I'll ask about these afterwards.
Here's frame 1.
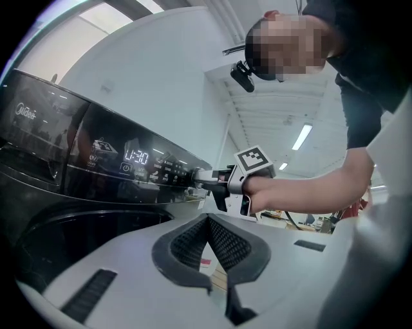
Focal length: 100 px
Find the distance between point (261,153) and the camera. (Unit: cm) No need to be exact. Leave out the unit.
19
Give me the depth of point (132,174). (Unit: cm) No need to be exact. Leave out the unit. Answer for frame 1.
14
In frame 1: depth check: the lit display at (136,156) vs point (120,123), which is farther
lit display at (136,156)
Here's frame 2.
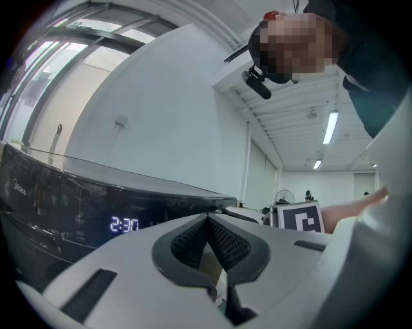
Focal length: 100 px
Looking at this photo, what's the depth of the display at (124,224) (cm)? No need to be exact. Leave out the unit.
10
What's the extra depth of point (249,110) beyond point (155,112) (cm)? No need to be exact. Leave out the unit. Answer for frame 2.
109
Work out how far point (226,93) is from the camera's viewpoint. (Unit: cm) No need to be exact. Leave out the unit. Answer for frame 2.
149
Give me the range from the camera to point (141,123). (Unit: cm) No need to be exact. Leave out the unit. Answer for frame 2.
74
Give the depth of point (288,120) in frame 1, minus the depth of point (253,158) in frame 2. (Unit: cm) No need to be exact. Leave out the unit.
-109
